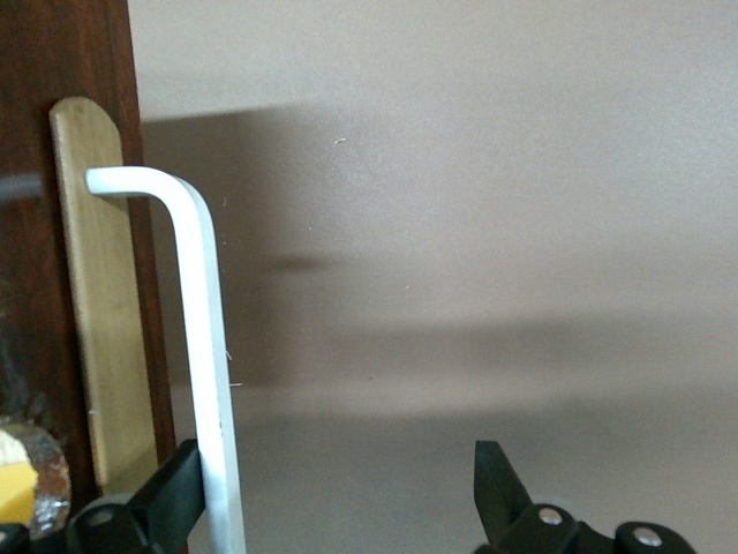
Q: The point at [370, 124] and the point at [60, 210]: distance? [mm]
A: around 176 millimetres
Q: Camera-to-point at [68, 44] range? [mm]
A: around 141 millimetres
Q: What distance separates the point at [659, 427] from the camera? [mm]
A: around 271 millimetres
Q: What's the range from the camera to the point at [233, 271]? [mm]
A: around 279 millimetres
